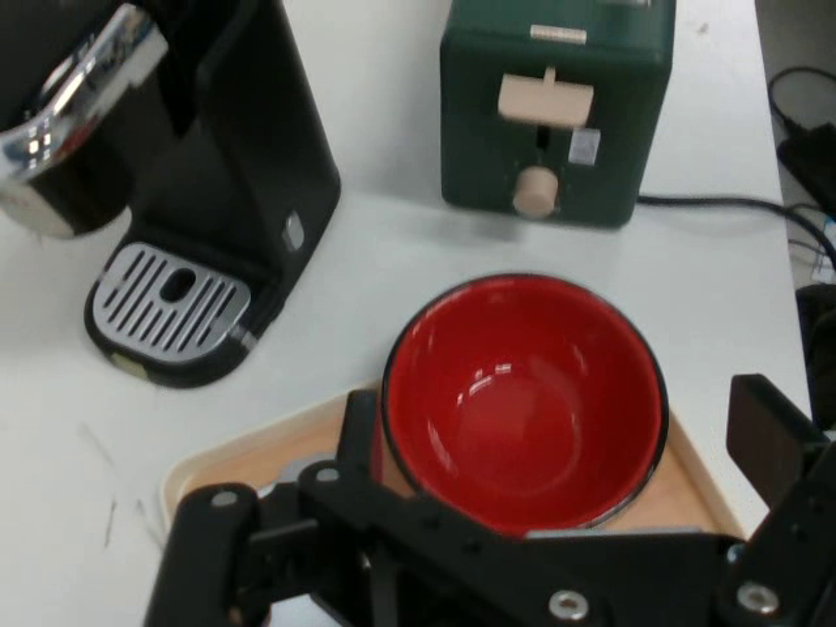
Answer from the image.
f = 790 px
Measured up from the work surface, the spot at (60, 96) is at 0.233 meters.
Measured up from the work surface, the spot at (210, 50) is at 0.193 meters.
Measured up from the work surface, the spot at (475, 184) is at 0.036 meters.
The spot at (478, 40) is 0.157 meters above the work surface.
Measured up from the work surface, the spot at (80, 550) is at 0.000 meters.
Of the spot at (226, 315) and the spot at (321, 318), the spot at (321, 318) is lower.
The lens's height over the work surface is 0.464 meters.
